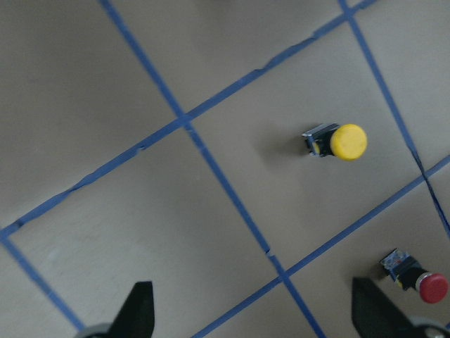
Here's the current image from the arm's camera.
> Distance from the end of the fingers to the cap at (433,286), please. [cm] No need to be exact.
Around 33 cm, I'd say.
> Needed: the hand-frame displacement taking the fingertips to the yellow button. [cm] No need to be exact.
Estimate: 11 cm right, 7 cm up and 18 cm forward.
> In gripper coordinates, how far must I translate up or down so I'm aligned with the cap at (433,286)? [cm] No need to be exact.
In the gripper's frame, the vertical correction needed to align with the cap at (433,286) is 11 cm down.
